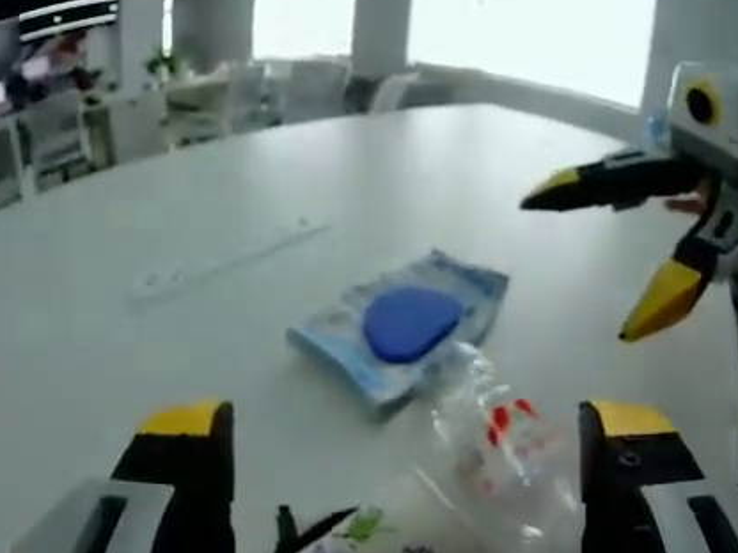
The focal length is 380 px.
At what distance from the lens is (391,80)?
129.2cm

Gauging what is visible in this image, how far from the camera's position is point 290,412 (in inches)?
10.58

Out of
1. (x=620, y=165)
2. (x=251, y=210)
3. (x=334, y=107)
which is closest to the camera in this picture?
(x=620, y=165)

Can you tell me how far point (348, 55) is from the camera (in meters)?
2.948

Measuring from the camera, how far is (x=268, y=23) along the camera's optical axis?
3.490 metres

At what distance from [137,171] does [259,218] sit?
44.1 cm

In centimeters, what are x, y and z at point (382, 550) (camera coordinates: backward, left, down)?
(-13.0, -0.3, 11.7)

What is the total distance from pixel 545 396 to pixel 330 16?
3.672 metres

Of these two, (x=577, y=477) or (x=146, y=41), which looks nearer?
(x=577, y=477)

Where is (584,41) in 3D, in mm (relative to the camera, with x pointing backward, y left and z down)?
(-1656, -1270, -1398)

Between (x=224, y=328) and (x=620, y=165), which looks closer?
(x=620, y=165)

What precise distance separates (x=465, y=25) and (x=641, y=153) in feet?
8.529

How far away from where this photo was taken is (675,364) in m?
0.294

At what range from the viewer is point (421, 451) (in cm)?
24.5

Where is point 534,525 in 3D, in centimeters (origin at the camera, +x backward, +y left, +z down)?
(-18.8, -10.1, 16.5)

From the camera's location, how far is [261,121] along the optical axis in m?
2.421

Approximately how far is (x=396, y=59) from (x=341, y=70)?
2.031 ft

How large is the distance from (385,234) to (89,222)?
50.4 centimetres

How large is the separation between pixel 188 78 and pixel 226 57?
1994mm

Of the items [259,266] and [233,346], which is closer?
[233,346]

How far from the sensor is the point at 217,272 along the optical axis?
41.7 centimetres

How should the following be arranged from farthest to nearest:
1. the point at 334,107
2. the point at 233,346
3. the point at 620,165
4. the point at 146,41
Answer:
the point at 146,41 → the point at 334,107 → the point at 233,346 → the point at 620,165

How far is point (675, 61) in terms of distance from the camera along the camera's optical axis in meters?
1.304
